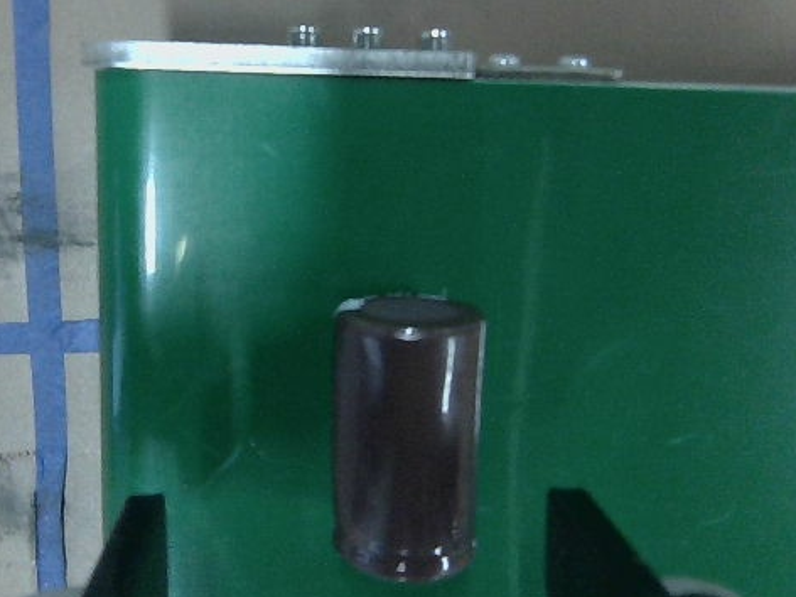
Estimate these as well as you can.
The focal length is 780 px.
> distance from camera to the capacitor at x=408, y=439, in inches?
It's 6.5 in away.
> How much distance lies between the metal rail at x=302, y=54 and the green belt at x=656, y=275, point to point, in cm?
~9.5 cm
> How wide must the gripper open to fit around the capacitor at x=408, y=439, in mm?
Close to 32 mm.
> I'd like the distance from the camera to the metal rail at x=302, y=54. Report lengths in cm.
I'd estimate 16.3 cm.
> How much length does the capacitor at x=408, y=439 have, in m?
0.062 m end to end.
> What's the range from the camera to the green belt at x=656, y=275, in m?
Estimated at 0.178 m.
